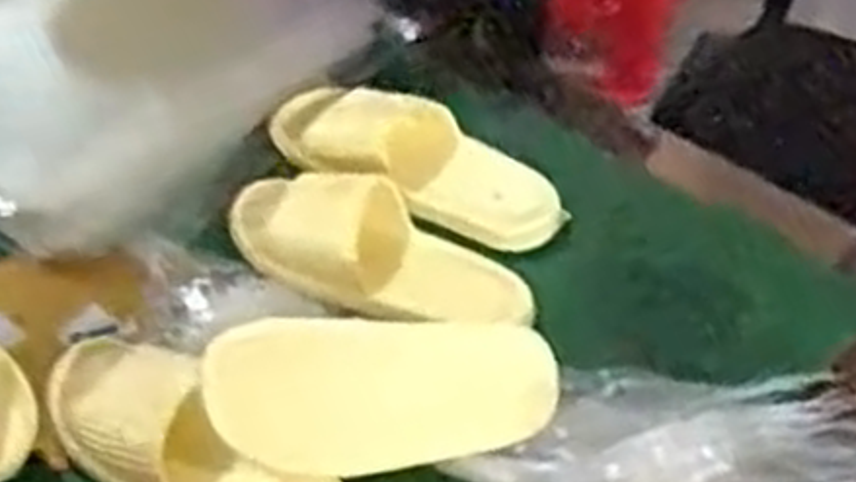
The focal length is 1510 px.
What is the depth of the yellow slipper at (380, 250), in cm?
115.3
